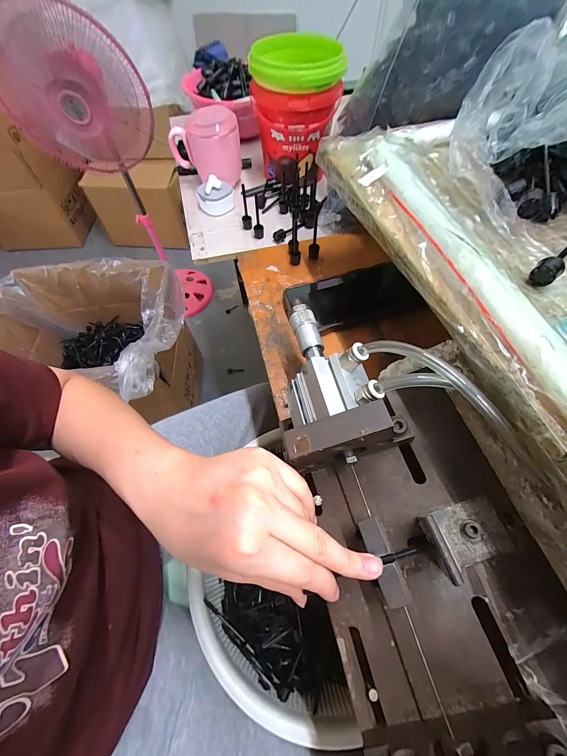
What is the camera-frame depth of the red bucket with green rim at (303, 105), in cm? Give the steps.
Edges: (300, 32), (301, 175)
Actual size parallel to the image plane ≈ 22.5 cm
Apparent size = √((301 − 300)² + (175 − 32)²) = 143 px
Focal length ≈ 290 px
Depth = focal length × actual size ÷ apparent size = 290 × 22.5 ÷ 143 = 45.6 cm
